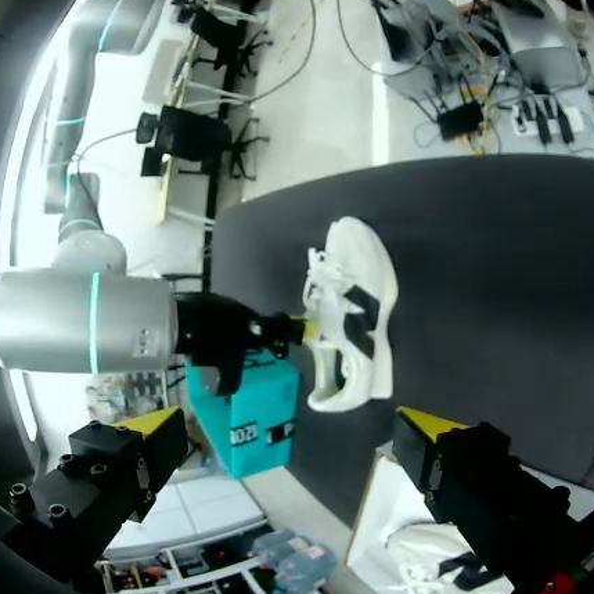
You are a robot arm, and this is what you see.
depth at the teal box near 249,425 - 57.8 cm
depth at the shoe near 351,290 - 40.4 cm
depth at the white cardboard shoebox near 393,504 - 38.1 cm
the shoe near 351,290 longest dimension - 28.5 cm
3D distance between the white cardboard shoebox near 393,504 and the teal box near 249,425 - 33.4 cm
